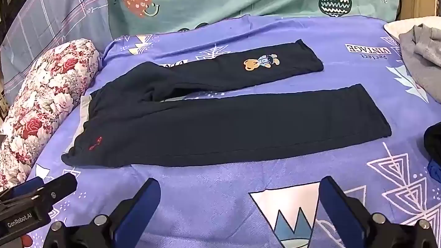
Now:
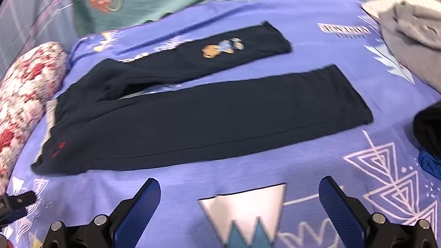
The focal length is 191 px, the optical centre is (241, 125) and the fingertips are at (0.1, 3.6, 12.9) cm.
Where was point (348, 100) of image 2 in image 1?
[371, 116]
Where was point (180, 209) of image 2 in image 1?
[231, 201]
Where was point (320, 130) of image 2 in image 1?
[347, 140]
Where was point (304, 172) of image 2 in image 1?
[335, 174]
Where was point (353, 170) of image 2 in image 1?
[374, 174]
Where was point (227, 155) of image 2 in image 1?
[272, 157]
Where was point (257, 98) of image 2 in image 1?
[295, 111]
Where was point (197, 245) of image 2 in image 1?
[248, 231]
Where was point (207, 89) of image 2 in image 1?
[249, 99]
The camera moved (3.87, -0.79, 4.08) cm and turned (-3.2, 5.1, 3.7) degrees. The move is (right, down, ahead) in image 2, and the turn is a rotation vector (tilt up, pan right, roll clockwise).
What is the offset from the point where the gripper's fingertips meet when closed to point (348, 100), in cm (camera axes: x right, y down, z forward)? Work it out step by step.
Same point in image 1: (371, 116)
Lens distortion: too large to triangulate
Depth by eye ≈ 24.4 cm
Right of the camera ≈ 15.5 cm
Down from the camera ≈ -3.6 cm
From the fingertips = (right, down, depth) - fingertips = (15.5, -3.6, 24.4) - (0.1, 3.6, 12.9) = (15.4, -7.2, 11.5) cm
Would closing now pinch that exact spot? no
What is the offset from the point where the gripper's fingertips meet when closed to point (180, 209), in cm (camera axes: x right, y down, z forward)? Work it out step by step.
Same point in image 1: (231, 201)
Lens distortion: too large to triangulate
Depth by eye ≈ 18.1 cm
Right of the camera ≈ -6.4 cm
Down from the camera ≈ 8.9 cm
From the fingertips = (right, down, depth) - fingertips = (-6.4, 8.9, 18.1) - (0.1, 3.6, 12.9) = (-6.5, 5.3, 5.2) cm
Would closing now pinch that exact spot? no
